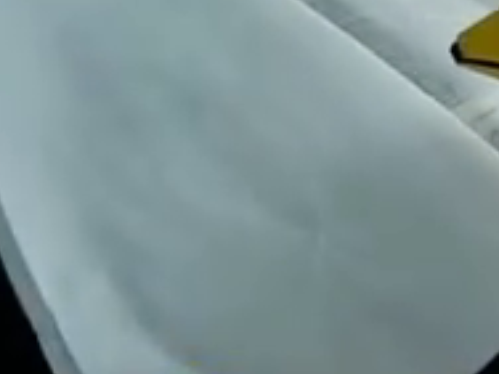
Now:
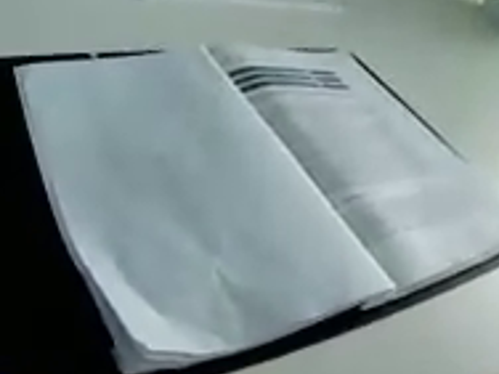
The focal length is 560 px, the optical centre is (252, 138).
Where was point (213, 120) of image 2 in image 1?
[245, 14]
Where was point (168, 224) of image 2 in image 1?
[206, 180]
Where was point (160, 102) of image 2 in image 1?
out of view
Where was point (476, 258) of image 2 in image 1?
out of view
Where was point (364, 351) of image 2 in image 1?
out of view
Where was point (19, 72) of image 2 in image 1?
out of view
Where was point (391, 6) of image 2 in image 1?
out of view
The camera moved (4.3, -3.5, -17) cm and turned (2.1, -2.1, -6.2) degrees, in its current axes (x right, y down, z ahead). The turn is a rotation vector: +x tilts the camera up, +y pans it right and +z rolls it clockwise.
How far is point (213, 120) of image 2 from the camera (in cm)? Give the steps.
Same point in image 1: (245, 14)
Lens distortion: small
Without the rotation = (245, 14) rotated by (-2.1, 2.1, 6.2) degrees = (278, 36)
Disparity in y = 36 - 120 = -84 px
Pixels from centre = 36 - 138 = -102 px
Depth = (focal length * move down - pixels from centre * move ahead) / disparity = (560 * (-3.5) - (-102) * (-17)) / (-84) = (-1960 - 1734) / (-84) = -3694 / (-84) = 44.0 cm
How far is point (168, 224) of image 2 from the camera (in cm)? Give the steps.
Same point in image 1: (206, 180)
Lens distortion: small
Without the rotation = (206, 180) rotated by (-2.1, 2.1, 6.2) degrees = (221, 196)
Disparity in x = 221 - 168 = 53 px
Pixels from centre = 221 - 252 = -31 px
Depth = (focal length * move right - pixels from centre * move ahead) / disparity = (560 * 4.3 - (-31) * (-17)) / 53 = (2408 - 527) / 53 = 1881 / 53 = 35.5 cm
